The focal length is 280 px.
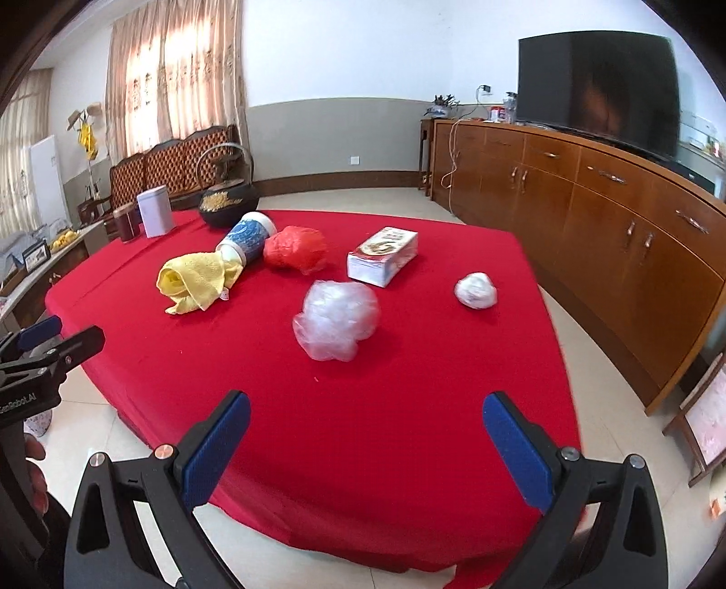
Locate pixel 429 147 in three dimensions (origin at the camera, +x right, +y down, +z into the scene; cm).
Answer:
(57.7, -153.5, 219.3)

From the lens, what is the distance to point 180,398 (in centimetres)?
20.3

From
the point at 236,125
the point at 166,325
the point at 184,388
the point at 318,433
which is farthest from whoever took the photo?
the point at 236,125

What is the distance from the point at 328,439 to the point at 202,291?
0.23 meters

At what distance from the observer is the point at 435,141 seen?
1.96m

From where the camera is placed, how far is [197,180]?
201.8 centimetres

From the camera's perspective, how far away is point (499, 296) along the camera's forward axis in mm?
323

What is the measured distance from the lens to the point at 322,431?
188 millimetres

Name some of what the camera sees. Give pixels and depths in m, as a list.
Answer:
- printed carton (384,255): 0.331 m
- tipped blue-and-white cup (247,238): 0.372 m
- black iron kettle (226,204): 0.504 m
- yellow cloth (195,281): 0.284 m
- red table (408,407): 0.202 m
- small white paper wad (476,290): 0.284 m

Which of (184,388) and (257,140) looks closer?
(184,388)

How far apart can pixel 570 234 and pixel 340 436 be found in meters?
1.25

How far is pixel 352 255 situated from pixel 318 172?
2558mm

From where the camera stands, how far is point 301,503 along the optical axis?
159mm

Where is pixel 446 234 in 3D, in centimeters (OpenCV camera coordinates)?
(14.6, -14.4, 47.9)

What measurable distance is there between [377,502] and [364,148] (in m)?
2.84

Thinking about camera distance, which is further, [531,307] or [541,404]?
[531,307]

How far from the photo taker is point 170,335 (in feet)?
0.88

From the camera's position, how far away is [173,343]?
259 millimetres
